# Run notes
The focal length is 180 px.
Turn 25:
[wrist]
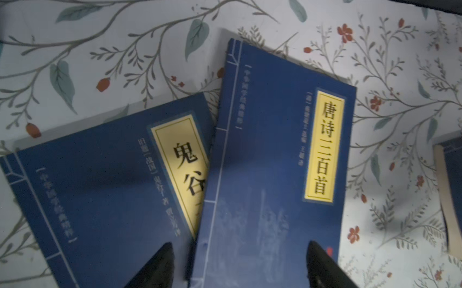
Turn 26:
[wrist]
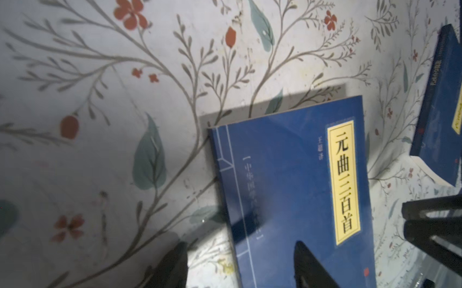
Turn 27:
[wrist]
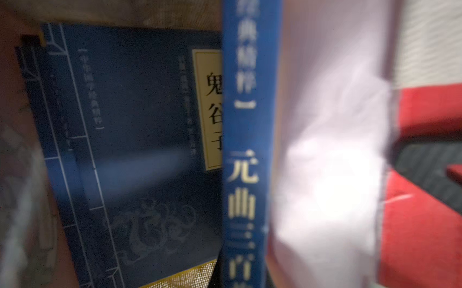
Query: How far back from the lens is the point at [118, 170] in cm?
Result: 12.7 cm
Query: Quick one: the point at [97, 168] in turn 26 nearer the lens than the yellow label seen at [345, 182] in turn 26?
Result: yes
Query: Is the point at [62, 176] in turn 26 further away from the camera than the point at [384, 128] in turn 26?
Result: no
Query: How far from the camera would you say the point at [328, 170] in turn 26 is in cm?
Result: 12.4 cm
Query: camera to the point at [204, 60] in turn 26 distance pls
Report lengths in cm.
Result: 9.6 cm
